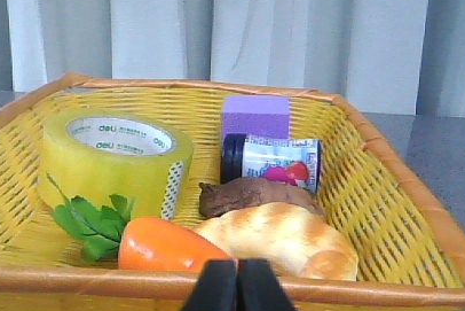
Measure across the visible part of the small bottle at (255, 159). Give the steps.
True span: about 7.8 cm
Edges: (221, 156), (319, 166)
Span in the image = sqrt((319 - 221)^2 + (166 - 156)^2) = 99 px
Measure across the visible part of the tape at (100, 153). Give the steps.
True span: about 10.0 cm
Edges: (41, 154), (188, 169)
Span in the image = sqrt((188 - 41)^2 + (169 - 154)^2) = 148 px
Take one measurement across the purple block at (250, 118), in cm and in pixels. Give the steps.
True span: about 5.7 cm
Edges: (221, 118), (289, 118)
Span in the image = 289 - 221 = 68 px
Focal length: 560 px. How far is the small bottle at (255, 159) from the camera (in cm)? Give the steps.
Depth = focal length * true span / span in the image = 560 * 7.8 / 99 = 44.1 cm
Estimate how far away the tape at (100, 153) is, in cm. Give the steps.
Depth = focal length * true span / span in the image = 560 * 10.0 / 148 = 37.8 cm
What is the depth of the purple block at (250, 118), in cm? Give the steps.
Depth = focal length * true span / span in the image = 560 * 5.7 / 68 = 46.9 cm
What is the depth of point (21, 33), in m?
0.687
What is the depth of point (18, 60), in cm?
70.4
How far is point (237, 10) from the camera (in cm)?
66.2
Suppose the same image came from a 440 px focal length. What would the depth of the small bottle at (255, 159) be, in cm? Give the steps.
Depth = focal length * true span / span in the image = 440 * 7.8 / 99 = 34.7 cm
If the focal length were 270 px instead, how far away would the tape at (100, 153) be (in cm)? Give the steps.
Depth = focal length * true span / span in the image = 270 * 10.0 / 148 = 18.2 cm
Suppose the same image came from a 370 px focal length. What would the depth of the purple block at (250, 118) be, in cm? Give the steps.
Depth = focal length * true span / span in the image = 370 * 5.7 / 68 = 31.0 cm
